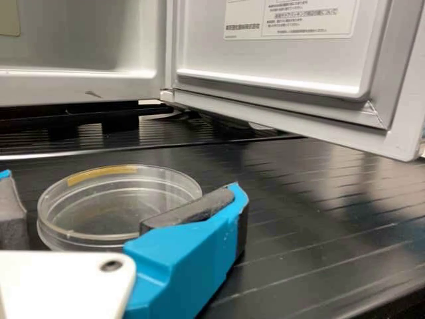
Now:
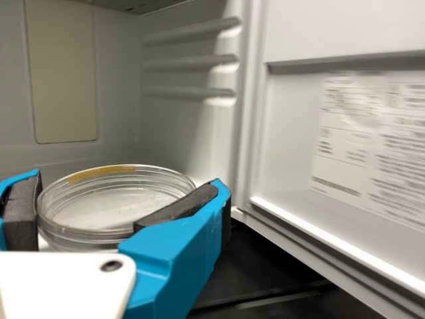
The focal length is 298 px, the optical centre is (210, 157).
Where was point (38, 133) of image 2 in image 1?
out of view
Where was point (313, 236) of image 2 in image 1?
[225, 79]
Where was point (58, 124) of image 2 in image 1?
out of view
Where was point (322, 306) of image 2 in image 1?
[234, 143]
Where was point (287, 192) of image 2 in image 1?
[206, 52]
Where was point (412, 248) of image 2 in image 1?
[296, 55]
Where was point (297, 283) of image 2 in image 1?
[216, 134]
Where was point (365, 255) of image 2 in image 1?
[263, 78]
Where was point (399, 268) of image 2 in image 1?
[287, 79]
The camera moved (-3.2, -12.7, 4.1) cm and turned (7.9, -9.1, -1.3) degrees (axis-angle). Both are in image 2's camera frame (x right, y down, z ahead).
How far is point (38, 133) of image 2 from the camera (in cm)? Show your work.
Match in image 1: out of view, so can't triangulate
Depth by eye ≈ 54.7 cm
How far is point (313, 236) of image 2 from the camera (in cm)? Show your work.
Match in image 1: (225, 79)
Lens distortion: small
Corrected for the turn = (225, 79) rotated by (-7.9, 9.1, 1.3) degrees = (274, 121)
Disparity in y = 121 - 236 = -115 px
Pixels from centre = 121 - 157 = -36 px
Depth = (focal length * move down - pixels from centre * move ahead) / disparity = (298 * (-12.7) - (-36) * 4.1) / (-115) = (-3784.6 - (-147.6)) / (-115) = -3637 / (-115) = 31.6 cm
